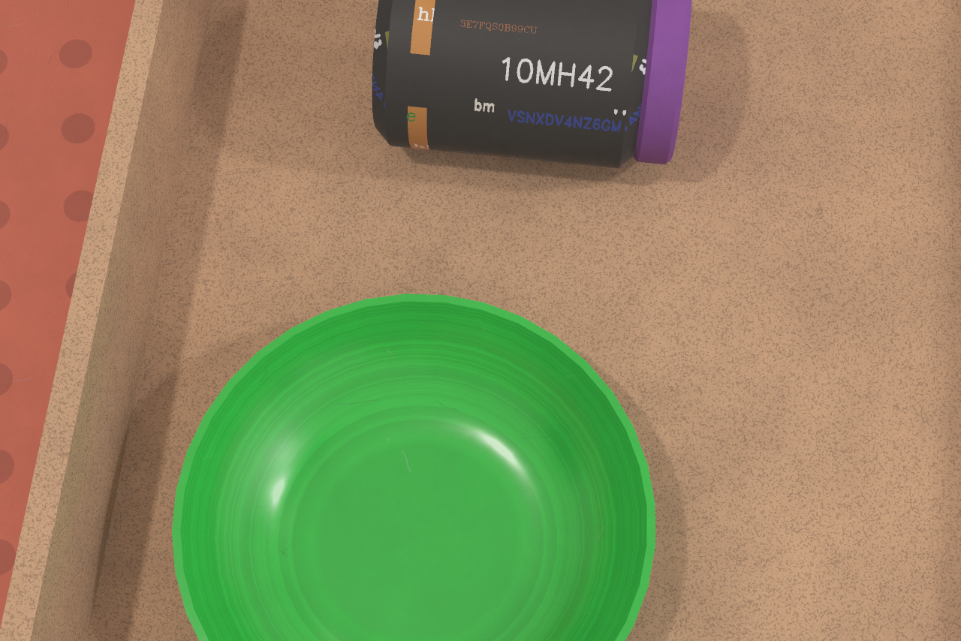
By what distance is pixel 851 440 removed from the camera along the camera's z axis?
65.0 cm

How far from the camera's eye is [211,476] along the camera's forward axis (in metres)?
0.618

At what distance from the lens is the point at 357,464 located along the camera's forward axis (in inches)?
25.34

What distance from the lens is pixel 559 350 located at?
625 millimetres

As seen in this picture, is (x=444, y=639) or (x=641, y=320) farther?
(x=641, y=320)

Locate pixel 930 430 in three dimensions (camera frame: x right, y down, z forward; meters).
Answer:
(0.173, 0.042, 0.651)

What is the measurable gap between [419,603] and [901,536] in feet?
0.600

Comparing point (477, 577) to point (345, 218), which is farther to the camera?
point (345, 218)

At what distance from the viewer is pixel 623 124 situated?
63.3 centimetres

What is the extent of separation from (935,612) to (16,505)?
0.348m

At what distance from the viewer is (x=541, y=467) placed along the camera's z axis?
63.9cm

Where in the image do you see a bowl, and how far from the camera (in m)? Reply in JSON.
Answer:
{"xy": [414, 486], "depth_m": 0.640}

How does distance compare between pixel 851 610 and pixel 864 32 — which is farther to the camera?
pixel 864 32

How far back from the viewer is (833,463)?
0.647 metres

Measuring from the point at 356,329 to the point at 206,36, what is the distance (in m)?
0.163

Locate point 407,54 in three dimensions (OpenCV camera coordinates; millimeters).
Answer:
(-27, -99, 628)

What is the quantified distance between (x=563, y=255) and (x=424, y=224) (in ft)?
0.189

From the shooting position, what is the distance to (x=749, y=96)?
70.4 cm
